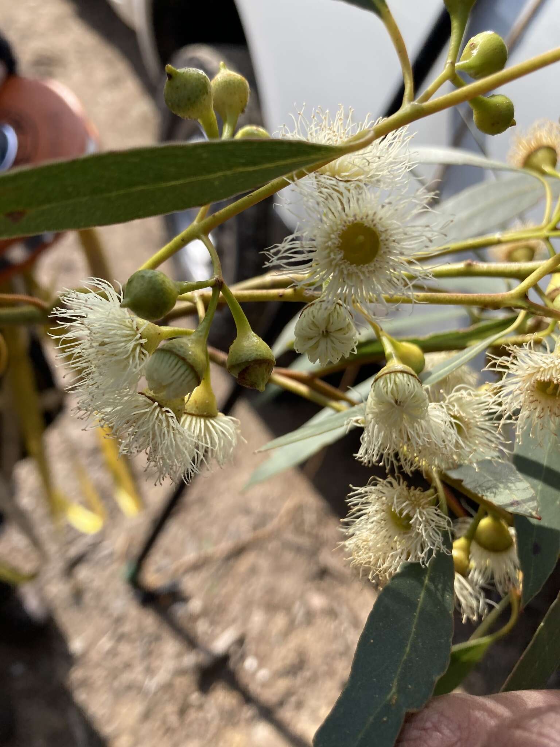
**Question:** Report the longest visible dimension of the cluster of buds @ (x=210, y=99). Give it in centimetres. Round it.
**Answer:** 2 cm

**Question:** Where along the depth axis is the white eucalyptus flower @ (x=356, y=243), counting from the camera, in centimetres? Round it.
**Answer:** 14 cm

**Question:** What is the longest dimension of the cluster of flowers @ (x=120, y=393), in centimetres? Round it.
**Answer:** 3 cm

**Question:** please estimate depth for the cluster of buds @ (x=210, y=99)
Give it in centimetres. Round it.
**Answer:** 14 cm

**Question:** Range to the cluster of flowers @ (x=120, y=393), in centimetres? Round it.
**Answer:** 14 cm

